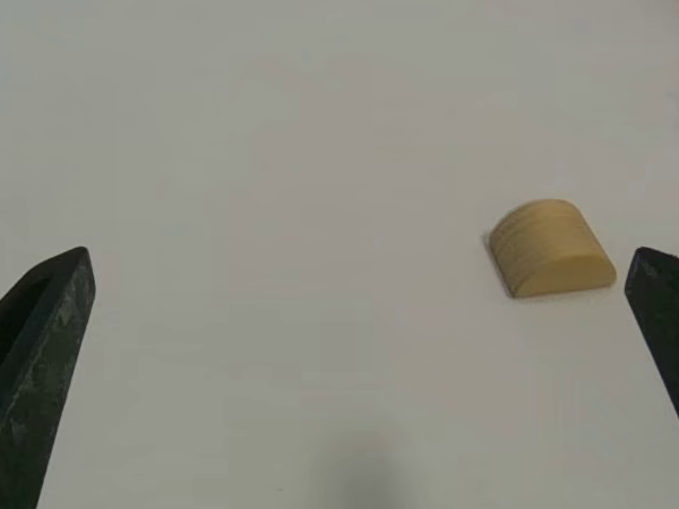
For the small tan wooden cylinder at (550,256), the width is 3.3 cm.
